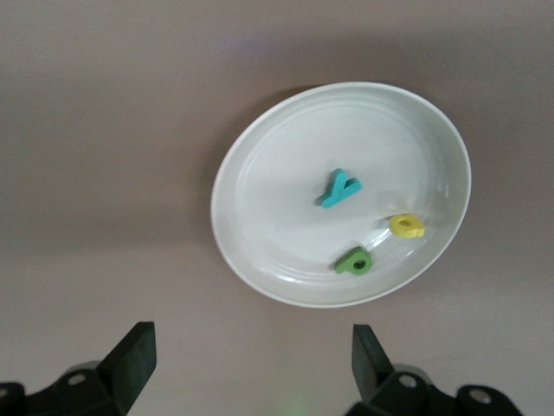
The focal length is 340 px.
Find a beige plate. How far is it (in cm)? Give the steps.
Pixel: (286, 199)
Opposite edges: (216, 241), (465, 148)
Size in the image = √((465 - 216)² + (241 - 148)²) = 266 px
Actual size ≈ 19.5 cm
Distance = focal length · actual size / size in the image = 340 · 19.5 / 266 = 24.9 cm
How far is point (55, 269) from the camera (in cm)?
30.1
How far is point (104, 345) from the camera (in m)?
0.358
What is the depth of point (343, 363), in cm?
39.9
